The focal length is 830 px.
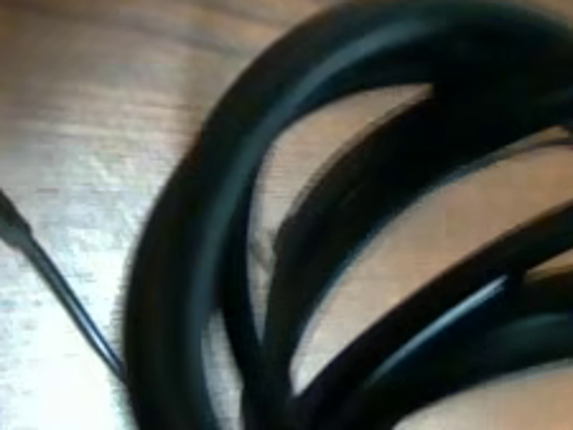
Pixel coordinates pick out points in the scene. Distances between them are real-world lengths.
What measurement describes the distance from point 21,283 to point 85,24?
0.203 feet

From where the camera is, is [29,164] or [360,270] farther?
[360,270]

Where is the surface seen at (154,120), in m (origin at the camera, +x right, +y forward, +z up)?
(-0.031, 0.205, 0.022)

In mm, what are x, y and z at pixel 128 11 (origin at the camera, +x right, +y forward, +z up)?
(-34, 190, 44)

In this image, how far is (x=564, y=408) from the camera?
1.496 feet

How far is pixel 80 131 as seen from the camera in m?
0.193

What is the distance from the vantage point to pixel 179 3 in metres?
0.197

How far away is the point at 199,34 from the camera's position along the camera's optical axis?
0.203 metres

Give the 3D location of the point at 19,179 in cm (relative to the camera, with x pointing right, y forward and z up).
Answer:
(-5.8, 18.9, 0.7)

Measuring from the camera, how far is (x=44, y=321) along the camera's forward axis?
20.8cm

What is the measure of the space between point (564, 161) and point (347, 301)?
0.407 feet

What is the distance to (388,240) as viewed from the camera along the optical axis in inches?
11.21

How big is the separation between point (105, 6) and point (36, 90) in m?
0.023

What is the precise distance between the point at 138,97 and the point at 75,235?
1.43 inches

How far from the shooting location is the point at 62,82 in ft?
0.612

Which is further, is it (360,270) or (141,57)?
(360,270)

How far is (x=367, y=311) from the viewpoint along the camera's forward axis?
0.294 metres

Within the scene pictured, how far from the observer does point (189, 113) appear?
21.1 cm

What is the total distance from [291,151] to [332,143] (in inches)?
0.57

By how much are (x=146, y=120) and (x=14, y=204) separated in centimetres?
3.6
